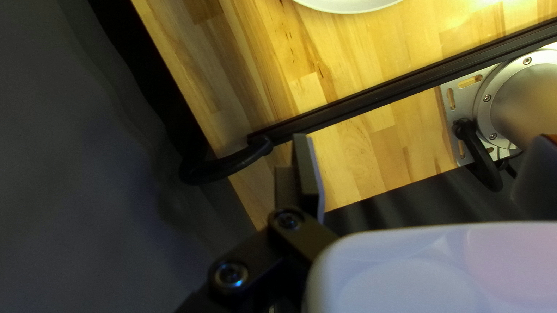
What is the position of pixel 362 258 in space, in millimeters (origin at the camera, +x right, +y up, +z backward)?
(16, -20, -75)

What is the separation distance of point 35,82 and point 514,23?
20.00 inches

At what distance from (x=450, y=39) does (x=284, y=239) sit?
410mm

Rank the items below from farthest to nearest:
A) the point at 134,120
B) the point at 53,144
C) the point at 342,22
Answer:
the point at 134,120 → the point at 342,22 → the point at 53,144

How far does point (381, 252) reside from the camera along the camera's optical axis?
0.248ft

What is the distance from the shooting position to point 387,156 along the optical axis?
49.5cm

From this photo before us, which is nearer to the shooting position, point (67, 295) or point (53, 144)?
point (67, 295)

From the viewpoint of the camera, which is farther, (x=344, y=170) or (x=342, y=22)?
(x=344, y=170)

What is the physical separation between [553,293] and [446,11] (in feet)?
1.349

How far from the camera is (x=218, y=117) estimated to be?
1.487 ft

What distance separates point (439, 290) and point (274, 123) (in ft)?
1.315

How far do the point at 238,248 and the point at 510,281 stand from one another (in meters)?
0.062

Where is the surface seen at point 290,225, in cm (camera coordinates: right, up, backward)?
(0.3, -1.9, -10.2)

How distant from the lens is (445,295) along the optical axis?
0.067 m

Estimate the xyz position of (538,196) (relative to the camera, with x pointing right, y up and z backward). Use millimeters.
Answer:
(95, -15, -143)

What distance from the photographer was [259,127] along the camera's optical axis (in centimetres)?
46.3

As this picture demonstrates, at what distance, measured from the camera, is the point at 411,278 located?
70 mm

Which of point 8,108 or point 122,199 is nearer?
point 8,108

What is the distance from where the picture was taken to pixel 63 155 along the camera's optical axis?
362 millimetres

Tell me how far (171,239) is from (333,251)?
0.417 m

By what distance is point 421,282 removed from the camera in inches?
2.74

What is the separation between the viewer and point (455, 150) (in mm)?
497

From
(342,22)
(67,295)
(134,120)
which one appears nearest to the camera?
(67,295)
